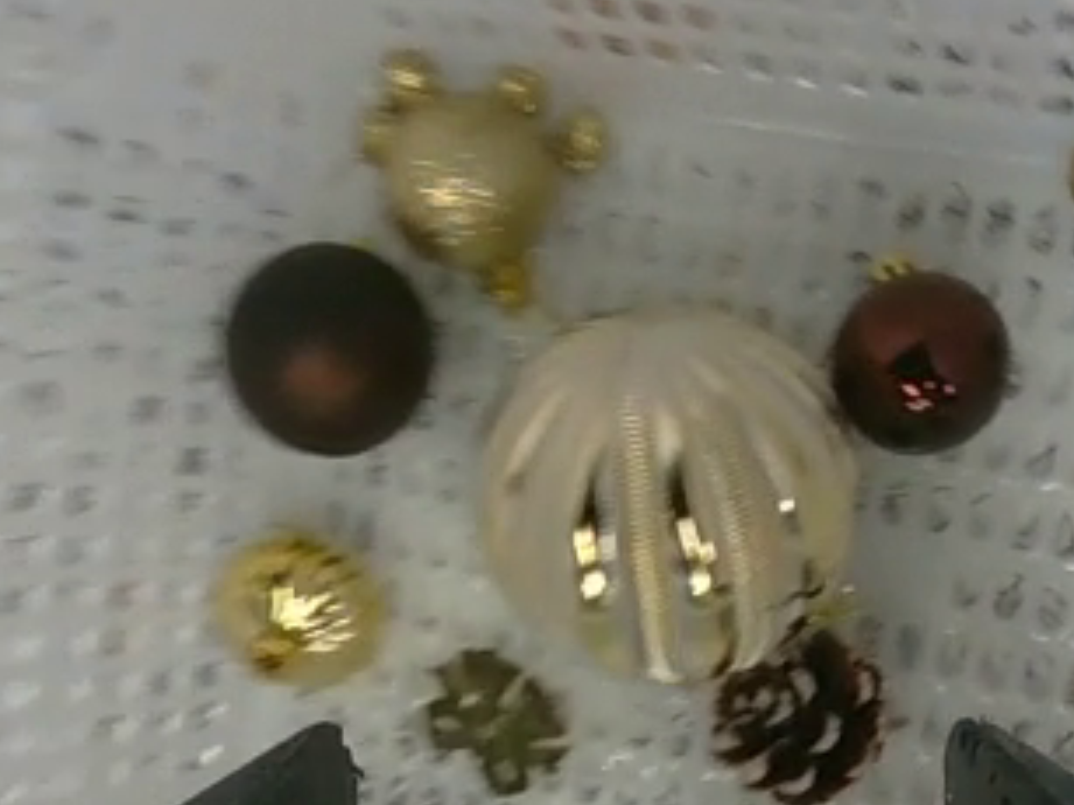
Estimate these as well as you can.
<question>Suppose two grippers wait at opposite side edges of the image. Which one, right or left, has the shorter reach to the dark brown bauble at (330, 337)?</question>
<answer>Left</answer>
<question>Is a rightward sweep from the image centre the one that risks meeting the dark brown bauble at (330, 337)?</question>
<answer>No</answer>
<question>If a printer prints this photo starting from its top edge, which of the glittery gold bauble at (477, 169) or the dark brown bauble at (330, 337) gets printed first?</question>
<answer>The glittery gold bauble</answer>
